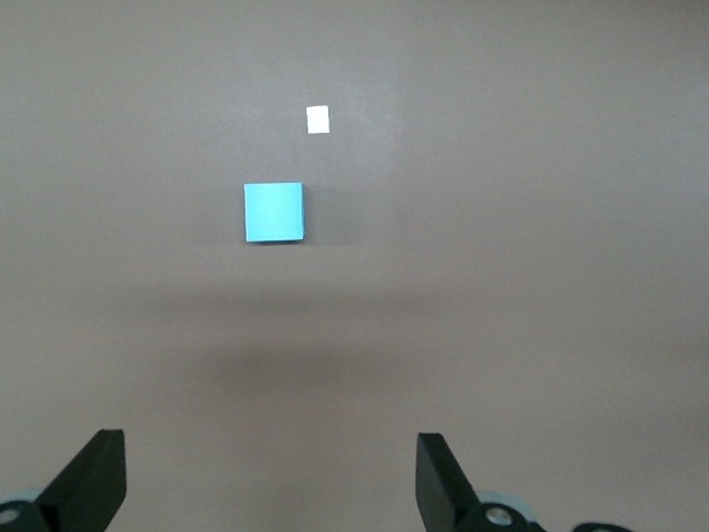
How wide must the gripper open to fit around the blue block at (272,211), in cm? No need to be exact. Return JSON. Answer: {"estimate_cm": 6}
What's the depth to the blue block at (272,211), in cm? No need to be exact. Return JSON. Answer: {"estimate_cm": 53}
